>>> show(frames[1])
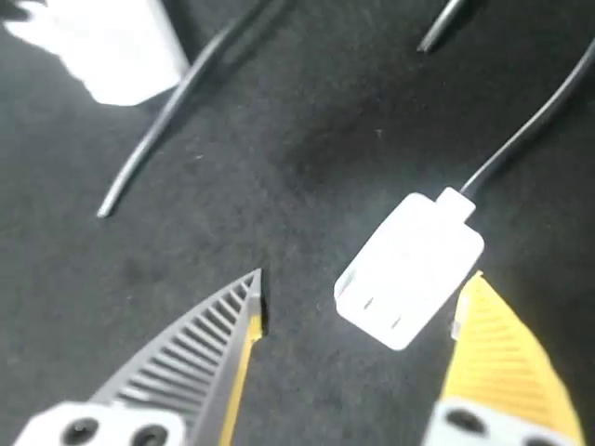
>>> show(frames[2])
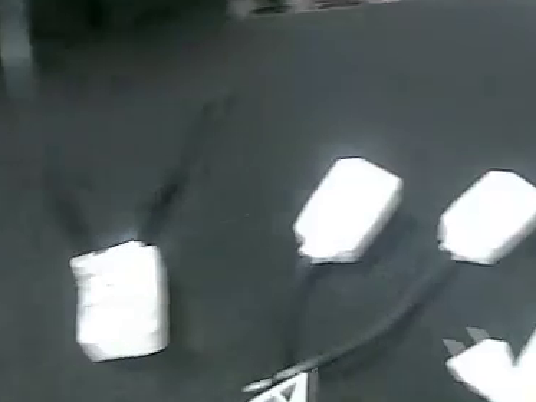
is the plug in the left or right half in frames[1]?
right

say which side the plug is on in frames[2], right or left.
right

